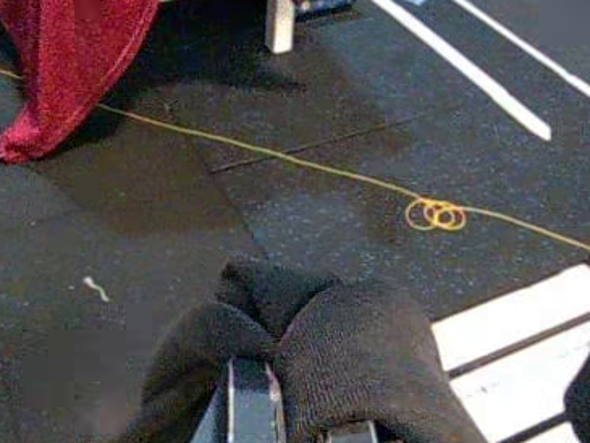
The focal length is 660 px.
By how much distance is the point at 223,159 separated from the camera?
1.22 m

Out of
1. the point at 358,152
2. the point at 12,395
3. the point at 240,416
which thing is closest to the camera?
the point at 240,416

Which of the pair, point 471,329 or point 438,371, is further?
point 471,329

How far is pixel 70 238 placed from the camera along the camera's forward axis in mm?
1044

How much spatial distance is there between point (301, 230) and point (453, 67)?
0.63 metres

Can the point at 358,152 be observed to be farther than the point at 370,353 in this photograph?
Yes

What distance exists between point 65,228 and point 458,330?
2.115 ft

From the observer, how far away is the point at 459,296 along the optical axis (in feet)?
3.43

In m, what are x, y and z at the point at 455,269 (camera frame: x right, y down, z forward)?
(0.256, 0.081, 1.088)

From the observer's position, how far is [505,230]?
1167mm

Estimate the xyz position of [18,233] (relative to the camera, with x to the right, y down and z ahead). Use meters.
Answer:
(-0.455, 0.020, 1.042)

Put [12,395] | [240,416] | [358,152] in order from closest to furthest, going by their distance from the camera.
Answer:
[240,416] → [12,395] → [358,152]

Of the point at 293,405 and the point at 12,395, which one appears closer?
the point at 293,405

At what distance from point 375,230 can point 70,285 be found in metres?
0.51

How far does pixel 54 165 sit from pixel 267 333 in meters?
1.15

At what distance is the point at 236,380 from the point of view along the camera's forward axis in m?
0.09

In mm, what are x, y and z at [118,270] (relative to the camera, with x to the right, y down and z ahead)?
(-278, 79, 1007)

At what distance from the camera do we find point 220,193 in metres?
1.16

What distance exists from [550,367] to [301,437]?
3.226 ft

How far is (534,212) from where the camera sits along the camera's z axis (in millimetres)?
1204

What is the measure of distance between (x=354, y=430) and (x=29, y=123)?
3.959ft

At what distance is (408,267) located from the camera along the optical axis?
1079 mm

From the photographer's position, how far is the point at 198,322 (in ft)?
0.38
